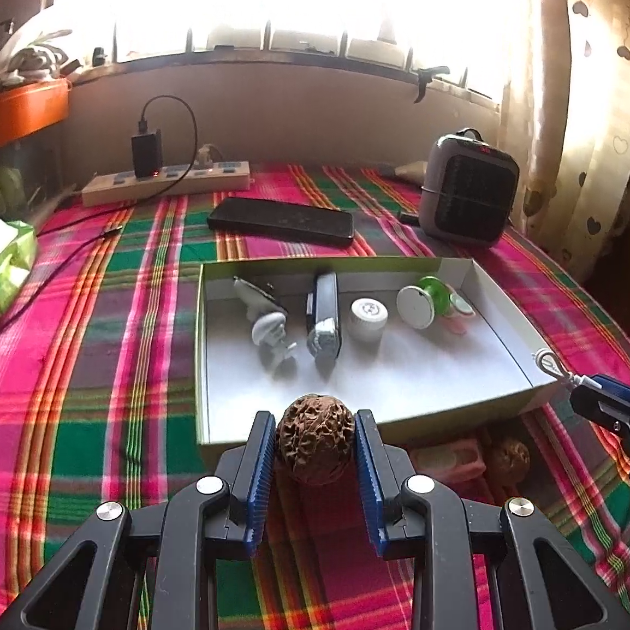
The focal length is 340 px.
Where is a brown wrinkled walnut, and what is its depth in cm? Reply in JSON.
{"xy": [316, 430], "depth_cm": 10.4}
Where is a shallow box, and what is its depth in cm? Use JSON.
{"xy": [435, 383], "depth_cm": 21.7}
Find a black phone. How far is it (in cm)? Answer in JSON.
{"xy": [244, 215], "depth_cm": 34.8}
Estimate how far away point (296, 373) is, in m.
0.211
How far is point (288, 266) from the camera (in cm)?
24.9
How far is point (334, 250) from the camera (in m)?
0.331
